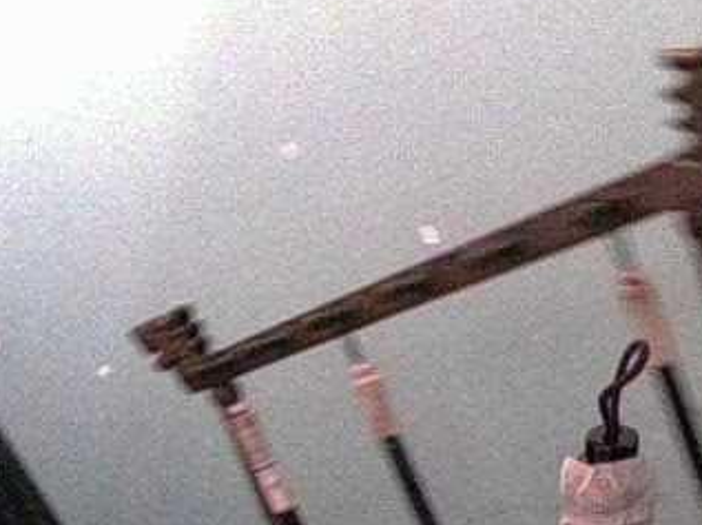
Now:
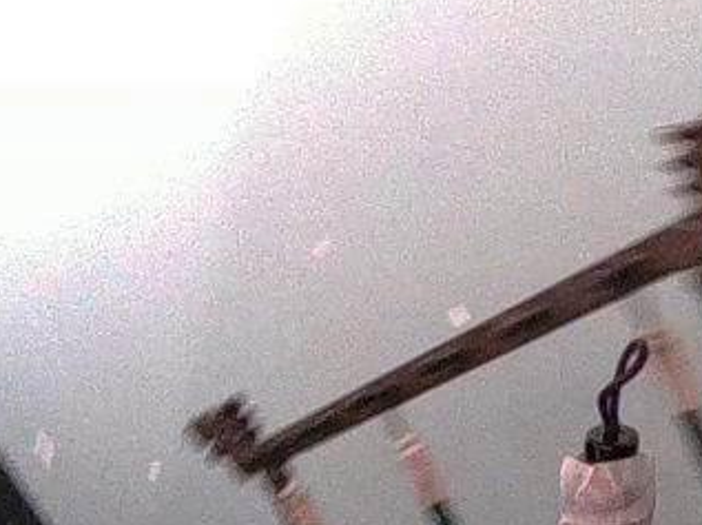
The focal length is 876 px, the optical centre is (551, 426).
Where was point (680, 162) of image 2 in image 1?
[676, 94]
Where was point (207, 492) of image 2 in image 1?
[152, 399]
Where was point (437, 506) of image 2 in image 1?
[391, 438]
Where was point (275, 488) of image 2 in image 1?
[223, 406]
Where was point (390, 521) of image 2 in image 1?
[345, 442]
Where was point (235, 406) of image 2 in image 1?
[185, 314]
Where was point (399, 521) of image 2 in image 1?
[350, 448]
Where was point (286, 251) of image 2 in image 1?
[249, 150]
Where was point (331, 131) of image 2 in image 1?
[302, 23]
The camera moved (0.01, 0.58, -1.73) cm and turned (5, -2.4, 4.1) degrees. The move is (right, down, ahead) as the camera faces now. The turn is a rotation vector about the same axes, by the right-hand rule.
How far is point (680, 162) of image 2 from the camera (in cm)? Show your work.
Match in image 1: (676, 94)
Lens distortion: small
Without the rotation = (676, 94) rotated by (-5, 2.4, -4.1) degrees = (689, 168)
Shift in x = 689 − 680 = 9 px, too small to triangulate
Depth ≈ 24.4 cm
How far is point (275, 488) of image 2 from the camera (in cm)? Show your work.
Match in image 1: (223, 406)
Lens distortion: small
Without the rotation = (223, 406) rotated by (-5, 2.4, -4.1) degrees = (265, 504)
Shift in y = 504 − 488 = 16 px
Pixels from centre = 504 − 426 = 78 px
Depth = (focal length × move down − pixels from centre × move ahead) ÷ shift = (876 × 0.58 − 78 × (-1.73)) ÷ 16 = (508.08 − (-134.94)) ÷ 16 = 643.02 ÷ 16 = 40.2 cm
